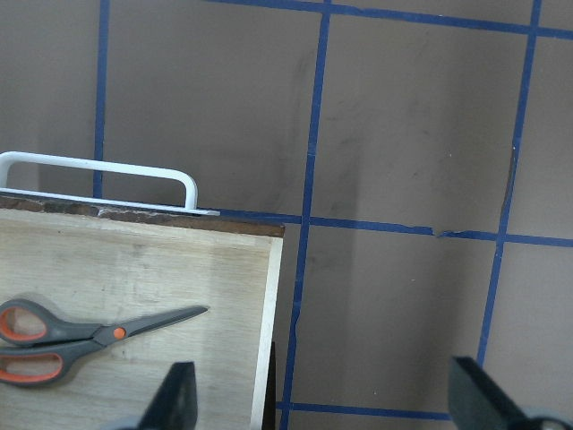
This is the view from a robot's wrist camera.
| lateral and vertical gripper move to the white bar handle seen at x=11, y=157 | 23.8 cm left, 8.9 cm up |
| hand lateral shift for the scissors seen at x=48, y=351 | 22.6 cm left |
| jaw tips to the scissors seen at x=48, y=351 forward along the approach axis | 20.1 cm |
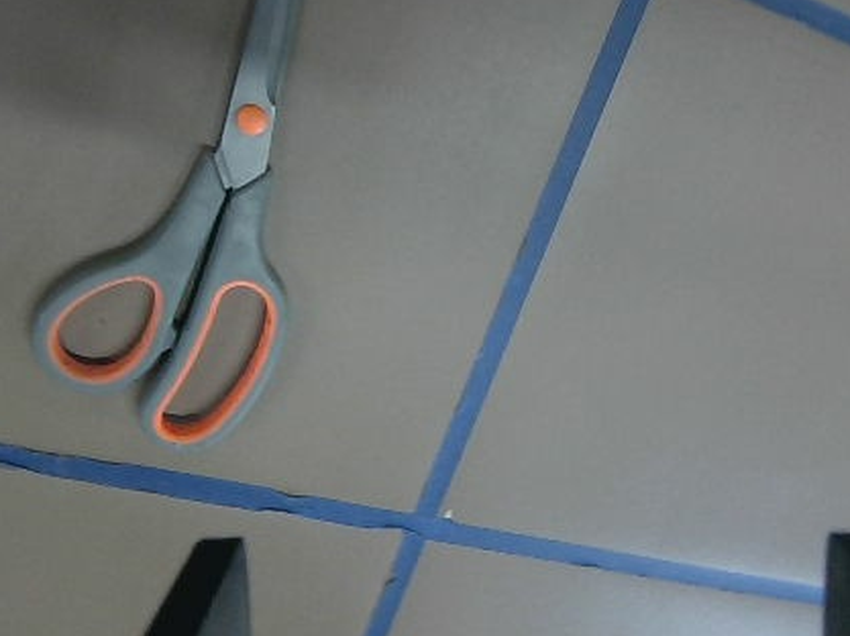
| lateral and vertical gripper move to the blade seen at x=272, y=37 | 7.2 cm left, 10.0 cm up |
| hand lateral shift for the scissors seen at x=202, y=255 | 9.9 cm left |
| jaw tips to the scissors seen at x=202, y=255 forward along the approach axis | 16.5 cm |
